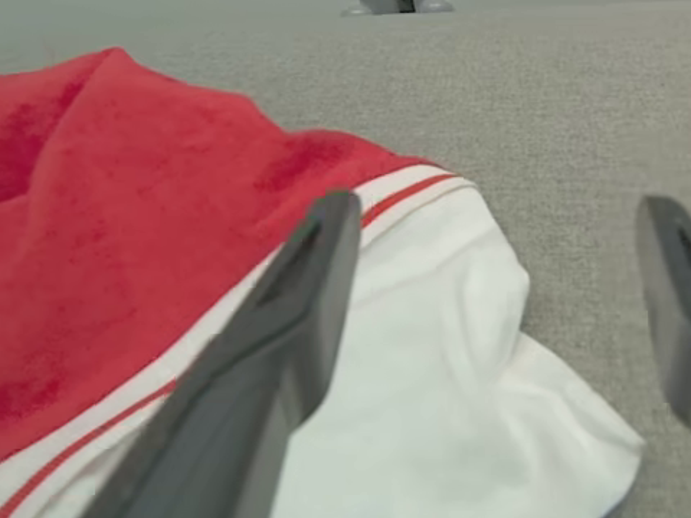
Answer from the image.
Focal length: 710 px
If I'm looking through this camera, how far away is the spot at column 100, row 59?
1: 0.27 m
2: 2.32 m
3: 1.13 m
4: 0.55 m
1
Which one is more distant from the lens: the spot at column 59, row 225 or the spot at column 269, row 39?
1: the spot at column 59, row 225
2: the spot at column 269, row 39
2
Estimate the camera's range to the spot at column 212, row 478.
1: 0.15 m
2: 0.07 m
2
